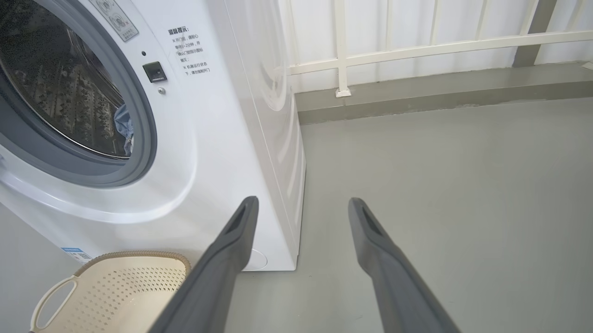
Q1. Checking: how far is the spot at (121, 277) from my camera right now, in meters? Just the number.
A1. 0.501

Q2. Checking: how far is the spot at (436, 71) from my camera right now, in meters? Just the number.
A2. 1.052

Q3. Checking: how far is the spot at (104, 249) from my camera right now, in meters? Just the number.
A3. 0.501

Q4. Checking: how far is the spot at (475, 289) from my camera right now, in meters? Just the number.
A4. 0.415

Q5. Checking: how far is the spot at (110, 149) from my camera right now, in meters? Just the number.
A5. 0.473

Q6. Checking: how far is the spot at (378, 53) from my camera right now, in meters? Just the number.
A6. 0.930

